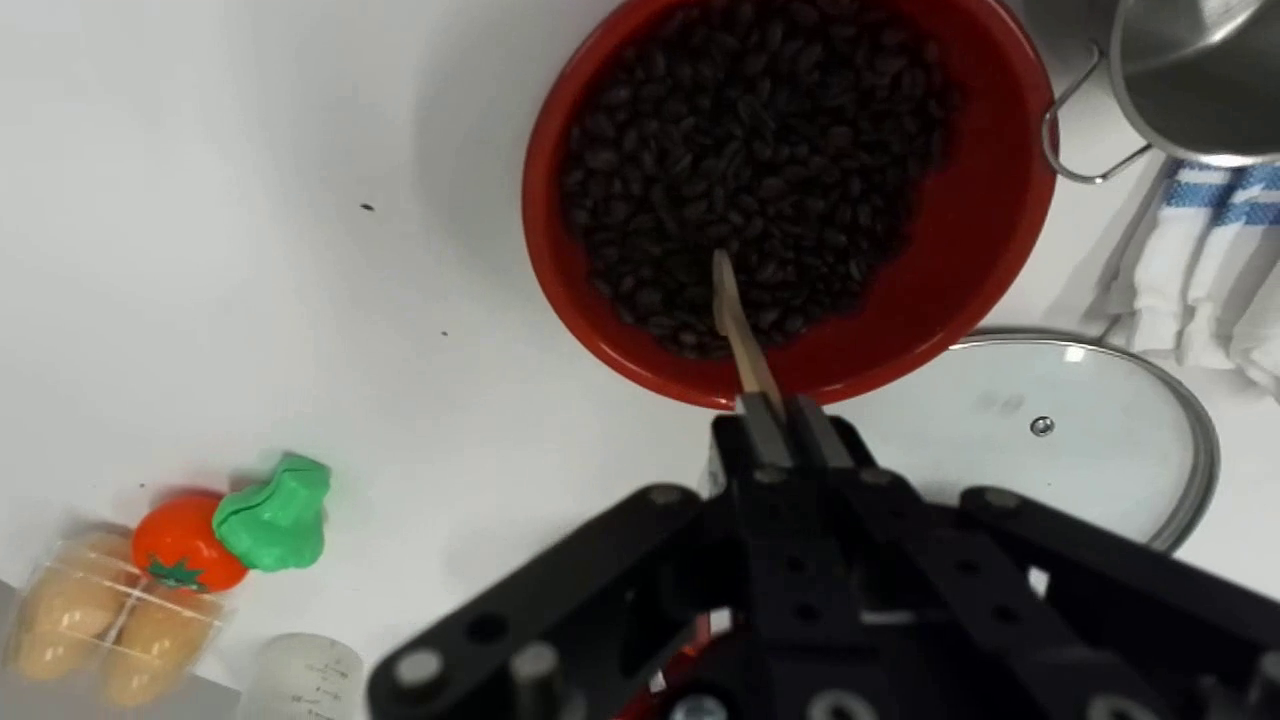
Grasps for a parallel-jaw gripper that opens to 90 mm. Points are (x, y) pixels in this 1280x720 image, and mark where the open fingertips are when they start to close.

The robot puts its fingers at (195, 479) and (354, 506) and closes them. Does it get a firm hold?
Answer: Yes

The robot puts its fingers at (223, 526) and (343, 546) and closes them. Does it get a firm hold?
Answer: No

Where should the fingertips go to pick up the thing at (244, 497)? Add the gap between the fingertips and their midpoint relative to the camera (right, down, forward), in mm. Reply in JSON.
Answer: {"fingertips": [[196, 481], [360, 527]], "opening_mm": 86, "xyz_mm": [-192, 78, 395]}

